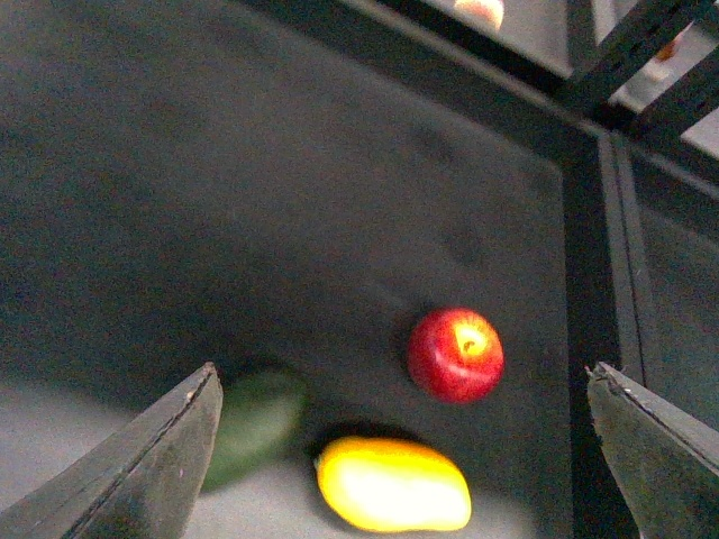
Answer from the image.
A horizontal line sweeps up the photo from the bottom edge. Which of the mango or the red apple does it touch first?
the mango

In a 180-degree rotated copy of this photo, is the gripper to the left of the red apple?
no

